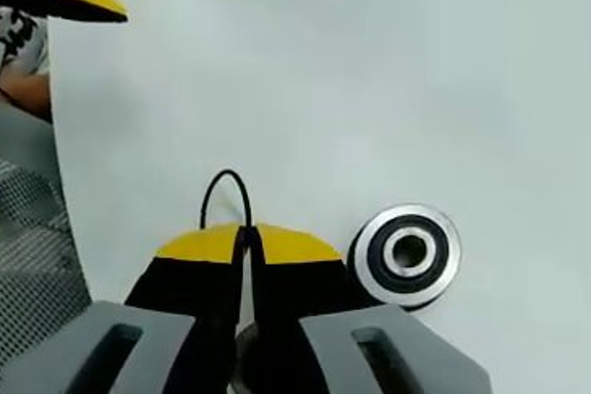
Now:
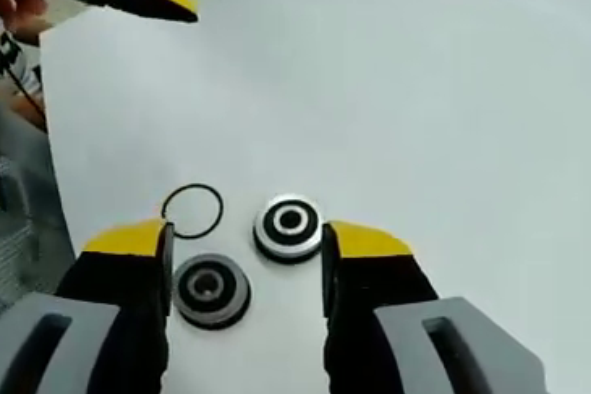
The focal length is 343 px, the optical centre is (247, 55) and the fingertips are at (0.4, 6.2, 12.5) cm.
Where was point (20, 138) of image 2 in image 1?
[16, 133]
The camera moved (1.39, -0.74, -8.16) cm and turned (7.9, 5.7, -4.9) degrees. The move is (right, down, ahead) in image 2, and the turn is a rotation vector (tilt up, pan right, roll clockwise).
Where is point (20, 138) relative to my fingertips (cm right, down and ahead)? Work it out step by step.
Match in image 1: (16, 133)
Lens distortion: large, but it has little effect on this depth
With the camera's turn undone = (16, 133) rotated by (-7.9, -5.7, 4.9) degrees = (-57, 169)
Parallax in x = -57 - 20 = -77 px
Pixels from centre = -57 - 247 = -304 px
Depth = (focal length * move right - pixels from centre * move ahead) / parallax = (343 * 1.39 - (-304) * (-8.16)) / (-77) = (476.77 - 2480.64) / (-77) = -2003.87 / (-77) = 26.0 cm
Right of the camera: about -20.9 cm
Down from the camera: about 7.6 cm
Offset = (right, down, depth) - fingertips = (-20.9, 7.6, 26.0) - (0.4, 6.2, 12.5) = (-21.3, 1.4, 13.5) cm
Is that point where the fingertips would close? no
